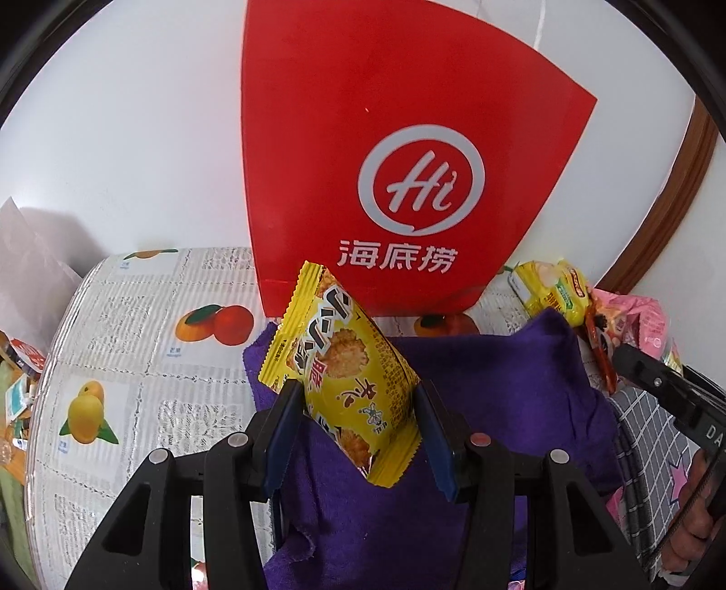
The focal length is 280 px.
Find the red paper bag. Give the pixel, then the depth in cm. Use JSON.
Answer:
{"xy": [399, 150], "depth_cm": 13.8}

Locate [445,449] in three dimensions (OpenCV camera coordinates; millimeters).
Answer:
(24, 37, 69)

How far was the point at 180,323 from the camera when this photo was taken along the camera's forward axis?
23.8cm

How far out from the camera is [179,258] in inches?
11.40

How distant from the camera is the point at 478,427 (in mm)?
218

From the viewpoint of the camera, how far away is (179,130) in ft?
0.622

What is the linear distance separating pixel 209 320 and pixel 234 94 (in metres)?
0.222

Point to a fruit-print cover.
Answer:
(114,341)

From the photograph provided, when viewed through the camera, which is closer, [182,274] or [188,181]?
[188,181]

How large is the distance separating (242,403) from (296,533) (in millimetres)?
111

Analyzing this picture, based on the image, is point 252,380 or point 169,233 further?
point 169,233

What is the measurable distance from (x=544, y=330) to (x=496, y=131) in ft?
0.776

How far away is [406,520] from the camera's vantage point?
162 mm

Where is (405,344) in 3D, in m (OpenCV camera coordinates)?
(0.039, 0.024, 0.229)

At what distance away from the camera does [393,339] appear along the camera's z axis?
0.230 m

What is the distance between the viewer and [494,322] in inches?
12.33

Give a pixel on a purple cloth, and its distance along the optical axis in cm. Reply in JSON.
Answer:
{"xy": [499, 386], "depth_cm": 24.6}

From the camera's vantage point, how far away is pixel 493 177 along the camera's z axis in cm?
15.4

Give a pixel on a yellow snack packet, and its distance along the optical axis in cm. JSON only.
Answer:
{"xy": [345, 368], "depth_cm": 9.5}

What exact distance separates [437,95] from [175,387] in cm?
28.2
